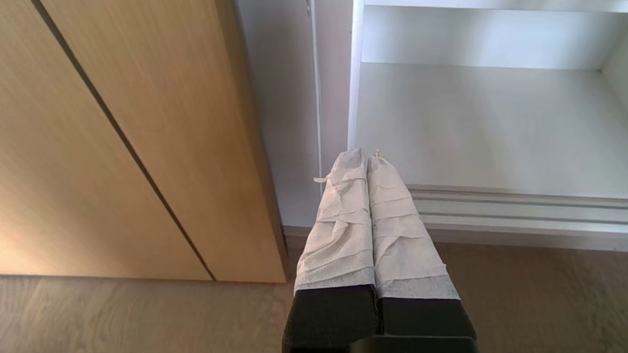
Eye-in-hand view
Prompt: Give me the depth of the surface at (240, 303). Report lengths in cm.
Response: 76 centimetres

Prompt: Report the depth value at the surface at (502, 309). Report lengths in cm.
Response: 74 centimetres

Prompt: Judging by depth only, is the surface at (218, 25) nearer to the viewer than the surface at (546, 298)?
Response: yes

